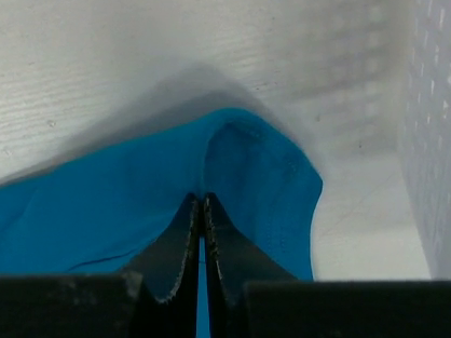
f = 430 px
What lateral correction lines the TCP up with the cloth near x=101, y=198? In cm, please. Number only. Count right as positive. -4.5
Camera-to-cloth near x=101, y=198 range? In cm, please. Number only. 18.6
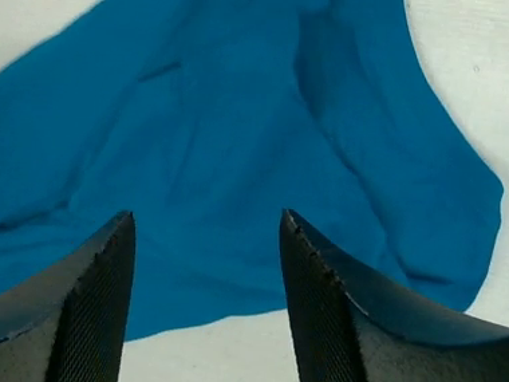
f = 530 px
What lateral correction lines the TCP up with the teal-blue t-shirt near x=216, y=137? In cm, please. Number only. Positive means right. 0.3
Camera-to-teal-blue t-shirt near x=216, y=137 range? In cm, please. Number only. 32.9
